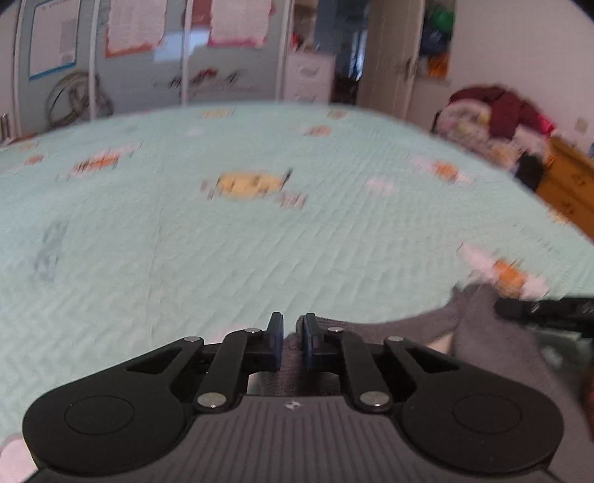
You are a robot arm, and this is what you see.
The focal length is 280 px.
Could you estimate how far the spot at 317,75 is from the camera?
About 69.0 inches

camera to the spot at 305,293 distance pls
About 8.6 inches

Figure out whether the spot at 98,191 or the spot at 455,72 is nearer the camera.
The spot at 98,191

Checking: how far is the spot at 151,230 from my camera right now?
About 10.3 inches

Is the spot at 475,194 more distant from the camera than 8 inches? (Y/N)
Y

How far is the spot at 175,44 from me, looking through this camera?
About 51.1 inches

